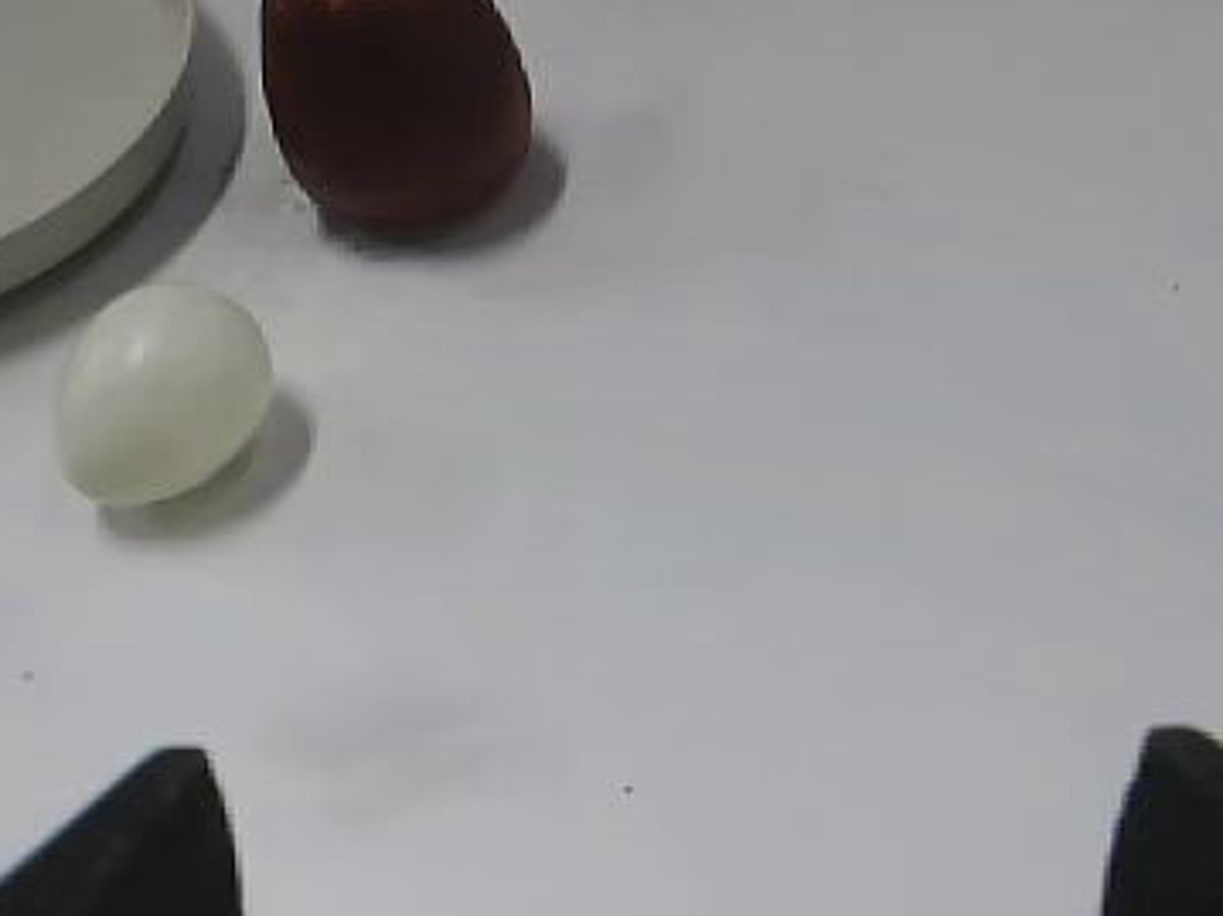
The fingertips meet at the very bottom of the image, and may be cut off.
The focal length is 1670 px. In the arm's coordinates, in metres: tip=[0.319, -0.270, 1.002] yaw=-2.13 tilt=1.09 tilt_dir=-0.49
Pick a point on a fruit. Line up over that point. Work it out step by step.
Fruit: at (390, 76)
Going straight down, the gripper lands: below the image
Error right in the image ≈ -0.080 m
Error up in the image ≈ 0.272 m
Image right, in the arm's axes = (cos(yaw), sin(yaw)) = (cos(-2.13), sin(-2.13)) = (-0.531, -0.848)
Image up, in the arm's axes = (-sin(yaw), cos(yaw)) = (0.848, -0.531)
Move = error right × image right + error up × image up = -0.080 × (-0.531, -0.848) + 0.272 × (0.848, -0.531) = (0.273, -0.077) m
Goal = tip + move = (0.319, -0.270) + (0.273, -0.077) = (0.592, -0.347) m
Length of the move = √(0.273² + (-0.077)²) = 0.284 m
Lined up already (within 0.02 m)? 0.284 ≥ 0.02, so no
